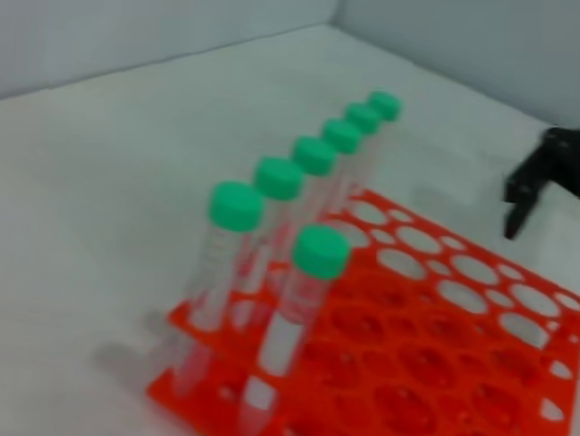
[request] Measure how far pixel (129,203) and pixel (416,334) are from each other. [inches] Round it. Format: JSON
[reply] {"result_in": 8}
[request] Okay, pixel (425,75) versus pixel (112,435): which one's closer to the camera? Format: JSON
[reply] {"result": "pixel (112,435)"}
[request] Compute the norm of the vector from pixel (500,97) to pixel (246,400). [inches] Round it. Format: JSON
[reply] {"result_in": 29}
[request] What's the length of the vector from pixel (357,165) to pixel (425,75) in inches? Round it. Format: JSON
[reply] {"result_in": 21}
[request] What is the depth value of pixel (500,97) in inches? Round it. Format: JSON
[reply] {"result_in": 36}
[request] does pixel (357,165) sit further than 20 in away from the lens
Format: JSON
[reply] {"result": false}
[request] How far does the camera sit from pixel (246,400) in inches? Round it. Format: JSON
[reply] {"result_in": 12}
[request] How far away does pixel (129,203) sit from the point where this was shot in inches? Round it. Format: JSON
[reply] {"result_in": 18}
